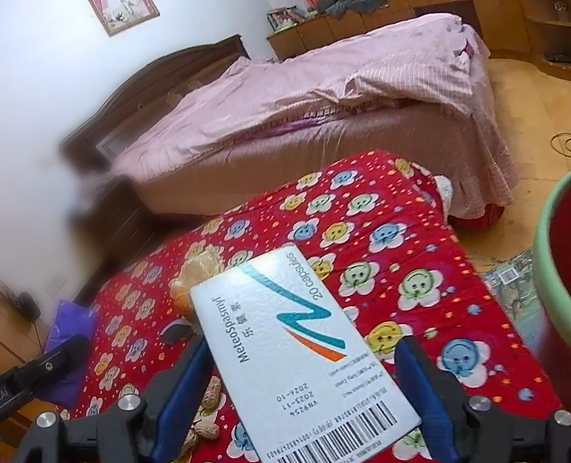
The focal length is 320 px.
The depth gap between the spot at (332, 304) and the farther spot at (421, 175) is 0.351m.
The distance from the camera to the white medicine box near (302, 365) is 0.094m.
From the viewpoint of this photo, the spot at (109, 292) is 0.507m away.
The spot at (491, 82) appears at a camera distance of 1.745m.
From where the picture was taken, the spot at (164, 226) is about 1.984m away.
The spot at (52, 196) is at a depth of 1.681m.
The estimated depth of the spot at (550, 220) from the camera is 0.196m.
